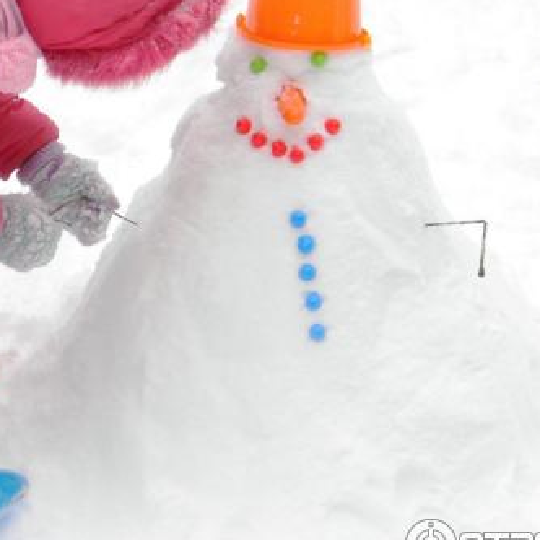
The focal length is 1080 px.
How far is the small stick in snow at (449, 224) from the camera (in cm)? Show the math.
Opposite edges: (424, 225), (488, 225)
Real span ≈ 7.4 cm
Span in the image = 488 - 424 = 64 px
Depth = focal length · real span / span in the image = 1080 · 7.4 / 64 = 124.9 cm
